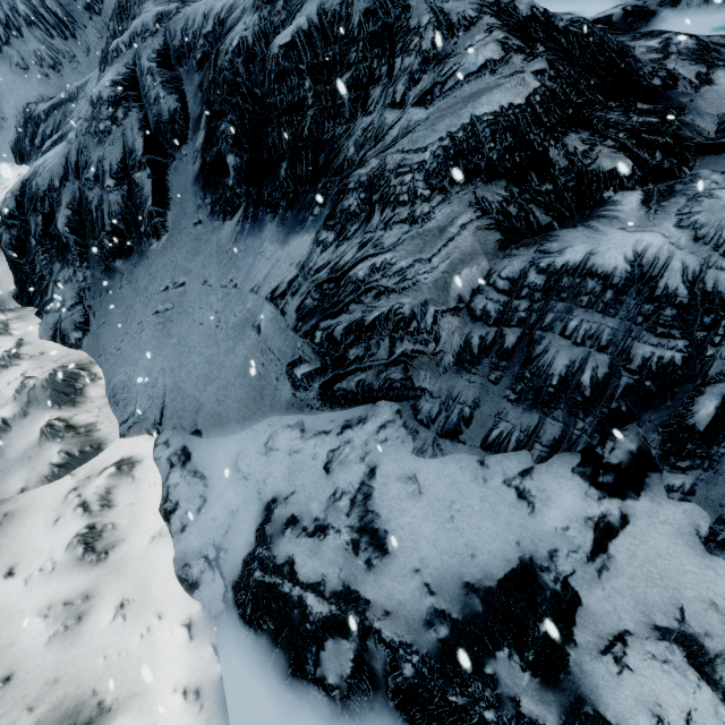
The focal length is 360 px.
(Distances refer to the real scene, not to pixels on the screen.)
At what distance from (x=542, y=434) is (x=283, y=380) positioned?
3009 millimetres

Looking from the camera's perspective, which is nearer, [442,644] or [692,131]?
[442,644]

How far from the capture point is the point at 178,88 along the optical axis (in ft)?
24.0

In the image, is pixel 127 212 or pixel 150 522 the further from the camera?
pixel 127 212

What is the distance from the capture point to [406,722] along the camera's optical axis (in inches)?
108

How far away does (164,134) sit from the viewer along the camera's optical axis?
7059 mm

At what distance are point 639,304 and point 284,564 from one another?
373 centimetres

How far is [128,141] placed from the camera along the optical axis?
7094 mm

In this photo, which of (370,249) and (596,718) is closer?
(596,718)

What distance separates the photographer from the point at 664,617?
246 centimetres

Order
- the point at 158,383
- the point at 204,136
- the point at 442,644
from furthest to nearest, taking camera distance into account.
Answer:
the point at 204,136, the point at 158,383, the point at 442,644

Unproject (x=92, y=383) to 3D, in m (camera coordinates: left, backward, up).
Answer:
(4.29, -5.76, -0.33)

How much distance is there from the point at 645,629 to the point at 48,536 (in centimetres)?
588

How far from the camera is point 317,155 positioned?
5.02m

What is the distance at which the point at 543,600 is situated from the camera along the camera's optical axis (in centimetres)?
259

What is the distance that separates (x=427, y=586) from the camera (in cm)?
301

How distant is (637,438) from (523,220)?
7.56ft

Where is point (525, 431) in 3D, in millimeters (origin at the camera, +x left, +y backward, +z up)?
(-1483, -3307, -625)

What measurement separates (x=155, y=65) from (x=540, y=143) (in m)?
8.11

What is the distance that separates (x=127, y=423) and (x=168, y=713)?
3.53 meters

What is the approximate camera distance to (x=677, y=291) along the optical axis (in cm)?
265

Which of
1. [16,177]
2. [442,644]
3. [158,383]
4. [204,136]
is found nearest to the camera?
[442,644]

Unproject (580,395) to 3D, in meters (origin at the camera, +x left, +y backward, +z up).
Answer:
(-1.82, -3.02, -0.28)
